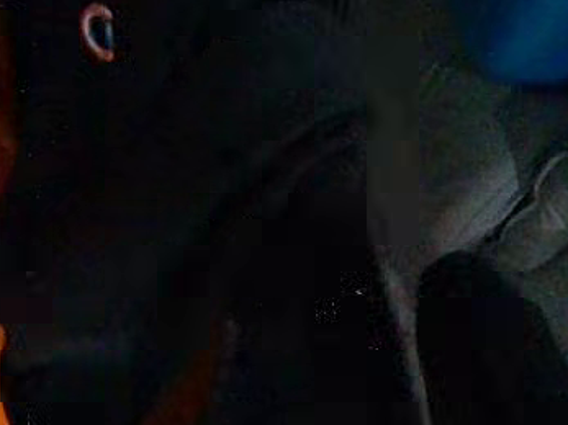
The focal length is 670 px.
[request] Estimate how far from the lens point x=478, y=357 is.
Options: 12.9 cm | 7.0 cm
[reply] 7.0 cm
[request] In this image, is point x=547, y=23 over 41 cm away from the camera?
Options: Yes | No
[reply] Yes
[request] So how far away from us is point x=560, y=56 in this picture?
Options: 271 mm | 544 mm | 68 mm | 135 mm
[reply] 544 mm
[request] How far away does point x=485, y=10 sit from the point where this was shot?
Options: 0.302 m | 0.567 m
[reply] 0.567 m
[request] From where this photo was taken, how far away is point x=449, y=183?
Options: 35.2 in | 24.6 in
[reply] 24.6 in
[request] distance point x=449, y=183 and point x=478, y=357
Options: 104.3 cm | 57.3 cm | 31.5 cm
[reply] 57.3 cm
